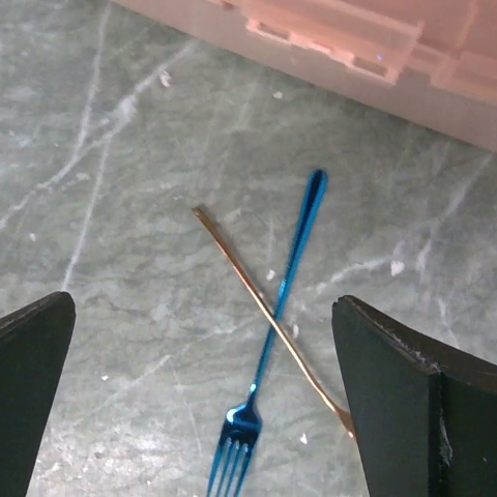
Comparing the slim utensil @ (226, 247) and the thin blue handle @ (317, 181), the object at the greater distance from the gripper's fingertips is the thin blue handle.
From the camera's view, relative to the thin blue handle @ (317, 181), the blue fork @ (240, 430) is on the left.
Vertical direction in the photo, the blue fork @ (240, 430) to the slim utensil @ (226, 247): up.
